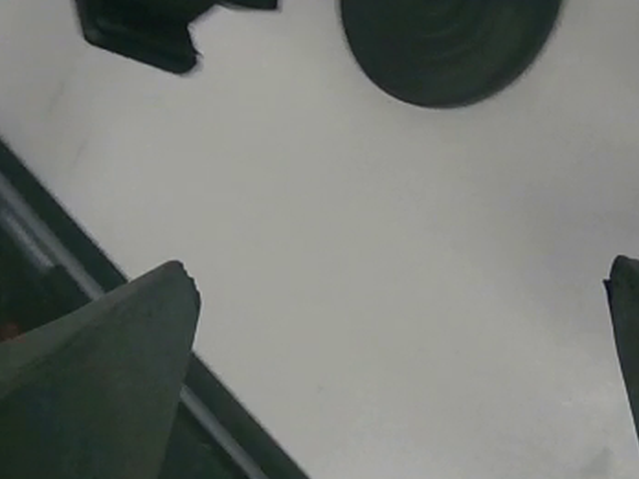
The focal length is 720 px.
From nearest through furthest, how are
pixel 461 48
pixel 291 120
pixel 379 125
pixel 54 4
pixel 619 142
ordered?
pixel 619 142 → pixel 461 48 → pixel 379 125 → pixel 291 120 → pixel 54 4

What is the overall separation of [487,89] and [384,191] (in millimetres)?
75

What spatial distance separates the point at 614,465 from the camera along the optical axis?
0.301 meters

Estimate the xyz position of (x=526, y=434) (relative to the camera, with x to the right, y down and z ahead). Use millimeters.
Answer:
(94, 88, 323)

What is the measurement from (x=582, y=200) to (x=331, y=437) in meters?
0.181

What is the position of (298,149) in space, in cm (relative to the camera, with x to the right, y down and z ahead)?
(-1.0, -4.8, 38.2)

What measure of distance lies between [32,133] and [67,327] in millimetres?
432

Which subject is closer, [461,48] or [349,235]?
[461,48]

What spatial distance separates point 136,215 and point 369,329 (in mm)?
173

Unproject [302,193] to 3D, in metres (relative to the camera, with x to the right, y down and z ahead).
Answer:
(-0.008, -0.025, 0.382)

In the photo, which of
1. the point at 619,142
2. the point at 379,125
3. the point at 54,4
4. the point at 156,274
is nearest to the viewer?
the point at 156,274

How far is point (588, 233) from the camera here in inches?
11.74

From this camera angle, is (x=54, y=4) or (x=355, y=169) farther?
(x=54, y=4)

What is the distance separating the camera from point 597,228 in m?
0.296

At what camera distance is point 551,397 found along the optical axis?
1.031 ft

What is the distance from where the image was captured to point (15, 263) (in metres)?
0.508

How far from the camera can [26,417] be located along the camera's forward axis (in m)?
0.091

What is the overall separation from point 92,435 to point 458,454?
266 mm

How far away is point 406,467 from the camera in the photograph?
0.359 m

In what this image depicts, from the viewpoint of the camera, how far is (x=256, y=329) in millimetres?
407

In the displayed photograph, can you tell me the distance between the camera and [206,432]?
1.414 ft

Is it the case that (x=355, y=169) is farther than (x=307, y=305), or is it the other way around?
(x=307, y=305)

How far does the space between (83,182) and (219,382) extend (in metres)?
0.161
